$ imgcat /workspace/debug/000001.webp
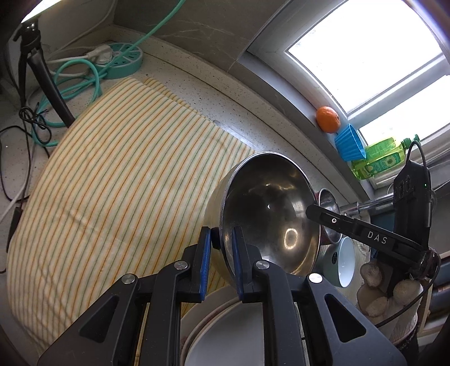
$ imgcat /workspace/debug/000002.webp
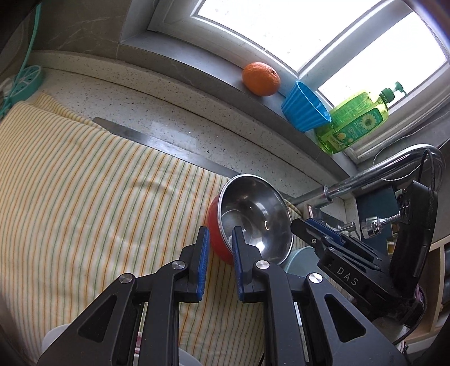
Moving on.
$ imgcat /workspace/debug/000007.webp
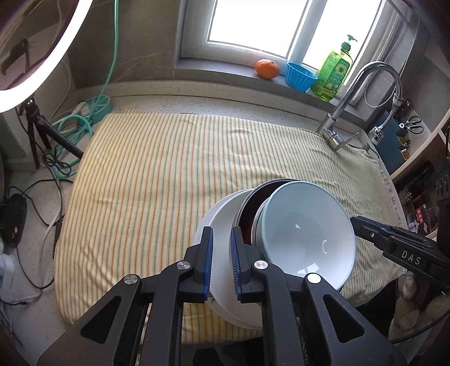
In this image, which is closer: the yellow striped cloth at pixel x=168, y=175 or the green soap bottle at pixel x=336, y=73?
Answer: The yellow striped cloth
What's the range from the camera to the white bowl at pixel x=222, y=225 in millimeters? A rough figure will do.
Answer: Around 190 mm
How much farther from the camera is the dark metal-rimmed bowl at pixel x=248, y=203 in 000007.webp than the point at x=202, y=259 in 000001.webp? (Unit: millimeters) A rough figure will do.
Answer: 74 mm
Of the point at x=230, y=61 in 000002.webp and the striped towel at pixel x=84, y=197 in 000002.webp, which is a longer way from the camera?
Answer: The point at x=230, y=61 in 000002.webp
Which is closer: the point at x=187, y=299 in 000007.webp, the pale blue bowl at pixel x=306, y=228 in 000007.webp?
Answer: The point at x=187, y=299 in 000007.webp
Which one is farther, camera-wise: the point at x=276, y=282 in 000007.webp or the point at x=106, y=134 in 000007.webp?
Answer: The point at x=106, y=134 in 000007.webp
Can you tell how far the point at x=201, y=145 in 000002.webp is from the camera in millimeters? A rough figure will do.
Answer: Around 295 mm
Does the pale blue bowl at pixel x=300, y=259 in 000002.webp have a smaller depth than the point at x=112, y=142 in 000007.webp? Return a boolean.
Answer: True
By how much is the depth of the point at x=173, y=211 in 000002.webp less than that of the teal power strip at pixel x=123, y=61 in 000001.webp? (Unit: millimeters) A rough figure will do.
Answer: 35 mm
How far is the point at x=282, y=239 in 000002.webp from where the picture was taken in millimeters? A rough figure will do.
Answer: Around 196 mm
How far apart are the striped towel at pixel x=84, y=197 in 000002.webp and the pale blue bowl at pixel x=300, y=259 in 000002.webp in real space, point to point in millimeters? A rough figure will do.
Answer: Around 266 mm
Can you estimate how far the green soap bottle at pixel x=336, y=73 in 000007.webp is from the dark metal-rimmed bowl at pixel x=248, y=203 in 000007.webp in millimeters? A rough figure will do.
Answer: Around 573 mm
